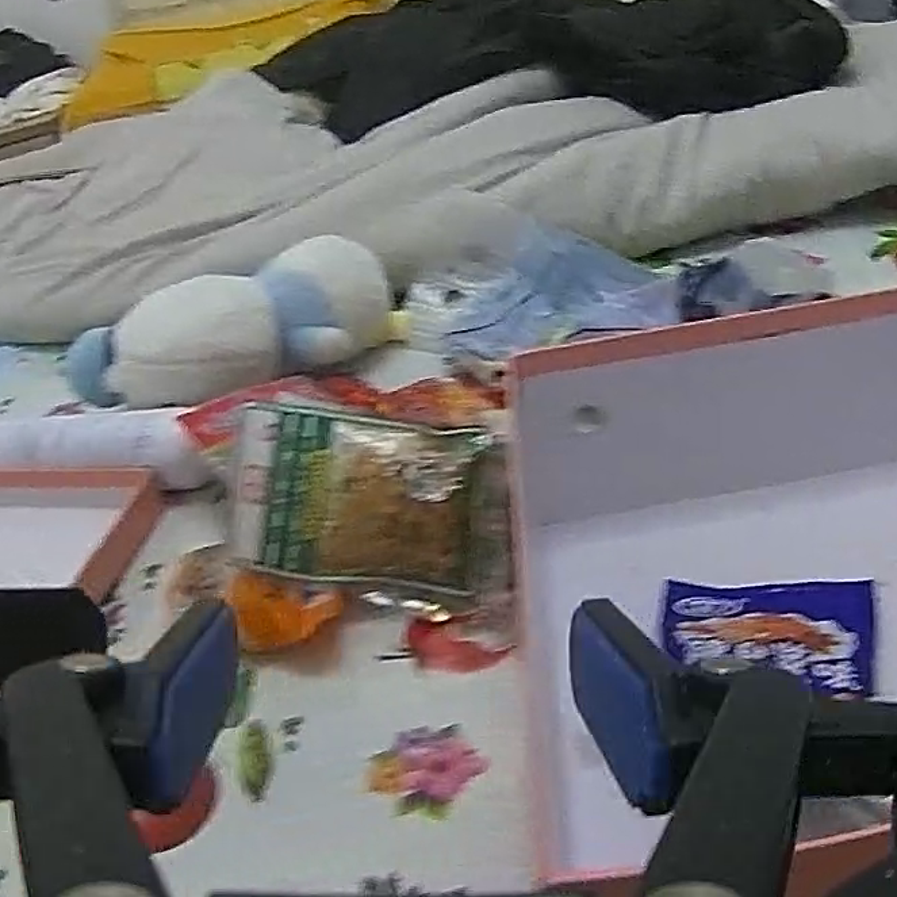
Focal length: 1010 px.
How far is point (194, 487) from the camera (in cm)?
71.7
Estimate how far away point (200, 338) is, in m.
0.730
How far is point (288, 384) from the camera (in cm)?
72.3
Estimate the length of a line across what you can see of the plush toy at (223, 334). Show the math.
Physical size ≈ 26.7 cm
Opposite edges: (71, 385), (387, 281)
Size in pixels = √((387 − 71)² + (385 − 281)²) = 333 px
